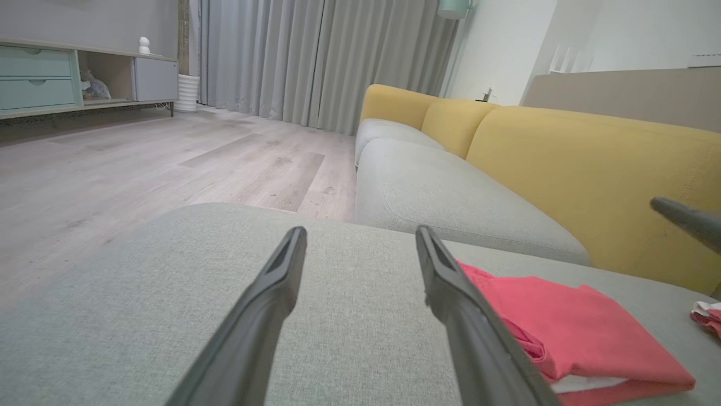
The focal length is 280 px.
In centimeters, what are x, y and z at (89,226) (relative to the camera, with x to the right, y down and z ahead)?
(-87.9, 3.9, 85.8)

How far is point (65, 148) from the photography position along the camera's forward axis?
1.37 m

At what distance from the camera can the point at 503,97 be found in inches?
75.25

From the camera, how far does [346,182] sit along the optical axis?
71.19 inches

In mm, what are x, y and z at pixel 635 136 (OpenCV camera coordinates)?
(718, -204, 680)

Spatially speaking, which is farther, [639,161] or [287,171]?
[287,171]

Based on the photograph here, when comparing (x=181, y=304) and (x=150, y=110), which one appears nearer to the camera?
(x=181, y=304)

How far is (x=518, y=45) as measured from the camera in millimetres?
1821

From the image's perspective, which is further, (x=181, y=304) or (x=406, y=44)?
(x=406, y=44)

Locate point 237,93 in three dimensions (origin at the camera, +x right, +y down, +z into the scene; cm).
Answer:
(-151.5, -151.3, 337.7)

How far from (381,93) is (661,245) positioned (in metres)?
2.48

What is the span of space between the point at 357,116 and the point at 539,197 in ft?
9.61

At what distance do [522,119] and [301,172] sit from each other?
1.27m

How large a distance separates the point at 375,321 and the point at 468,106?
6.048 ft

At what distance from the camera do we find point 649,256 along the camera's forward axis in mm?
607

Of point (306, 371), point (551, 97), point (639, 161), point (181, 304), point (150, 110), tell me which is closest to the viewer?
point (306, 371)

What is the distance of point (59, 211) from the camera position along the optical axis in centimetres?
89.2

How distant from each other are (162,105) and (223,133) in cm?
97.8

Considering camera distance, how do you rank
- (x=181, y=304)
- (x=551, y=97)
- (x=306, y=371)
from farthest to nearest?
(x=551, y=97)
(x=181, y=304)
(x=306, y=371)

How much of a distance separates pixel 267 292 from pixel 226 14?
4.04 m

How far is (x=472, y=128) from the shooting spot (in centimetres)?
162.3

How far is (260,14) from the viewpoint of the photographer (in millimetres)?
3052

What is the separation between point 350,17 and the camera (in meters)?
3.09
